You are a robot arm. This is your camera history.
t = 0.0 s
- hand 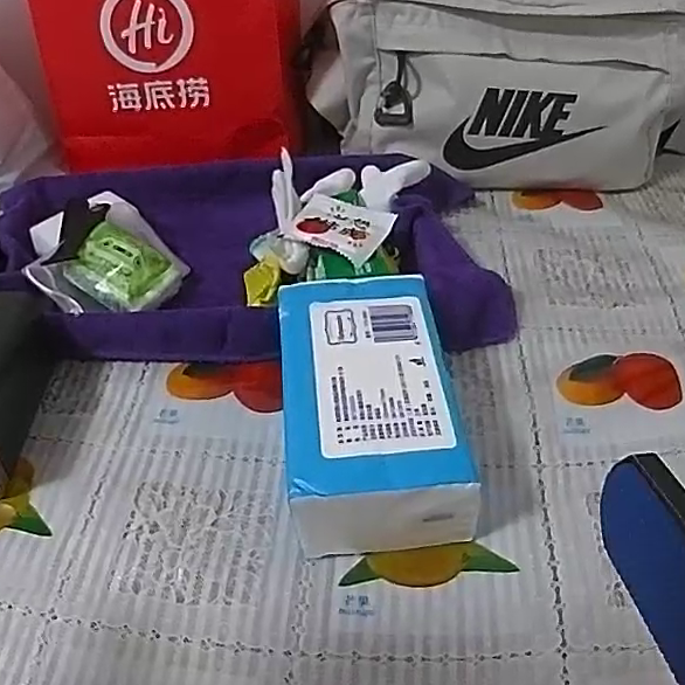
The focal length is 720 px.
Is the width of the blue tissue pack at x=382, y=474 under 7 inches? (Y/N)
Y
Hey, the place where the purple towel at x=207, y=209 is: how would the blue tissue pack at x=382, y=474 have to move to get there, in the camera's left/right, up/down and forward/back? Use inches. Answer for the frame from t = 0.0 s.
4.6 to the left, then 5.4 up, then 12.1 forward
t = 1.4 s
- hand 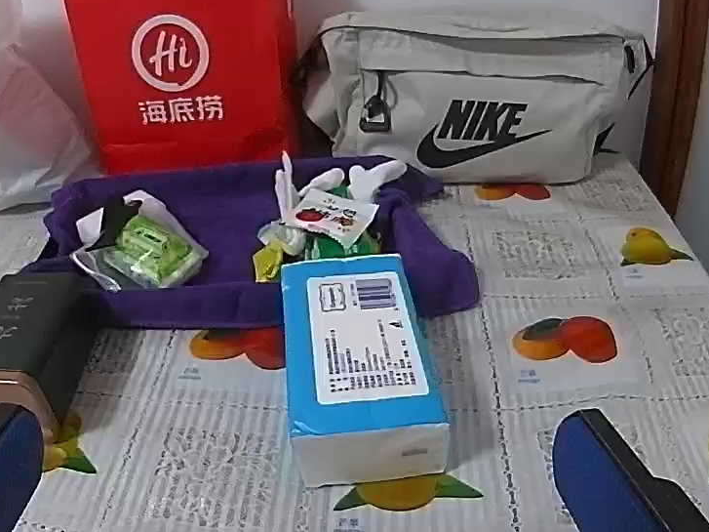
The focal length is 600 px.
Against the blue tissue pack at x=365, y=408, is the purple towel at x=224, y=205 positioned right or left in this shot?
left
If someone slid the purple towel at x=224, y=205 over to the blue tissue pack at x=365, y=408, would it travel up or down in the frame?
down
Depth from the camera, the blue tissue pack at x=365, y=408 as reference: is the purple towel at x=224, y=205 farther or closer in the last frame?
farther
